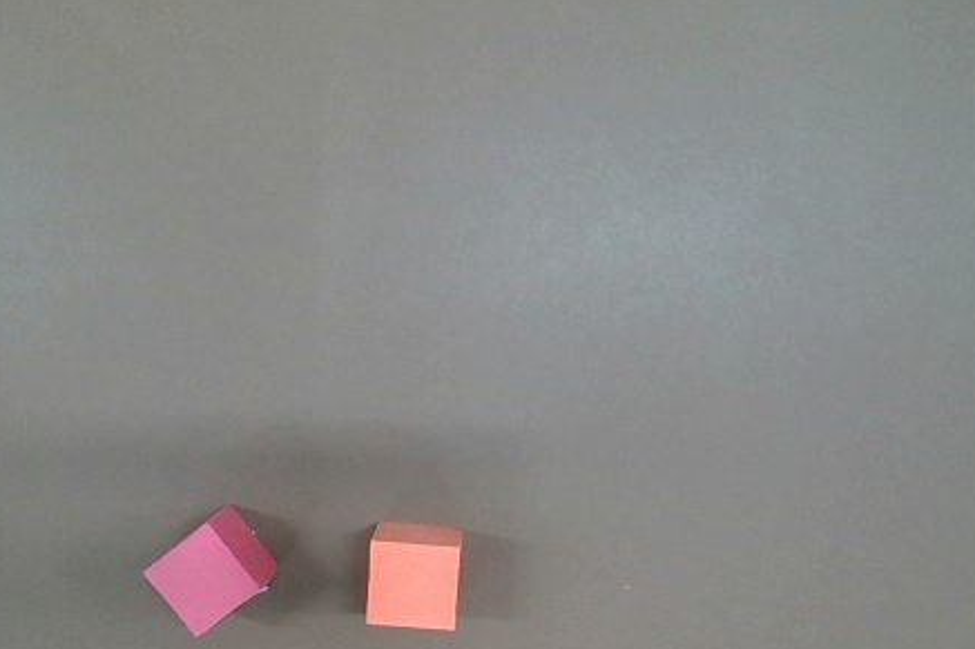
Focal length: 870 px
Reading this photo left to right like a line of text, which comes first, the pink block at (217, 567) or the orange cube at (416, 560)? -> The pink block
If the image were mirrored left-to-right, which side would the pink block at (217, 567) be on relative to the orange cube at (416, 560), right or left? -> Right
